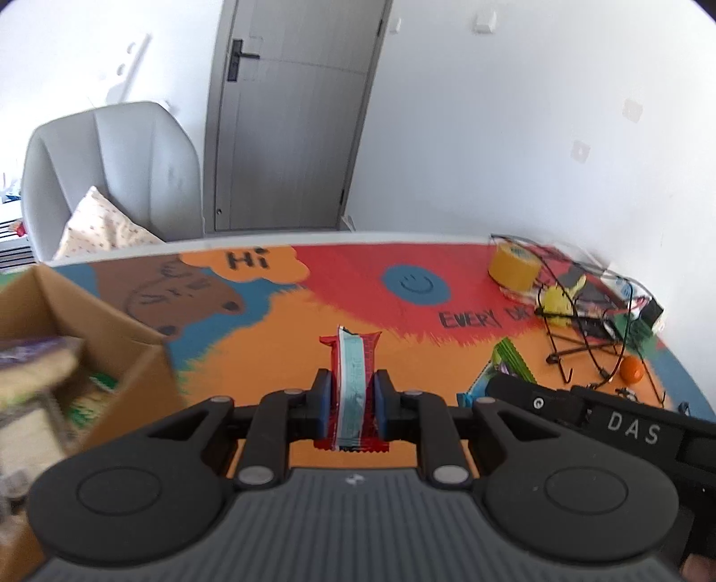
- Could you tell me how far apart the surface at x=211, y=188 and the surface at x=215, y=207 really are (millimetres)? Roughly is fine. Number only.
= 125
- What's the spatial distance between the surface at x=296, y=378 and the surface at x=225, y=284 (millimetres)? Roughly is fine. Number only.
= 152
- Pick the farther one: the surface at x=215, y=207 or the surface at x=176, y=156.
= surface at x=215, y=207
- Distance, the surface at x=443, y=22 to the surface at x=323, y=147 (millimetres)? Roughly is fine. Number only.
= 1007
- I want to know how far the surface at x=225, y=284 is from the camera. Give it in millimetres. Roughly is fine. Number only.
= 361
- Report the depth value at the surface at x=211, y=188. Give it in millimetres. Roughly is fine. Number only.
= 1686
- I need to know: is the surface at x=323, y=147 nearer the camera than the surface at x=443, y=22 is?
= No
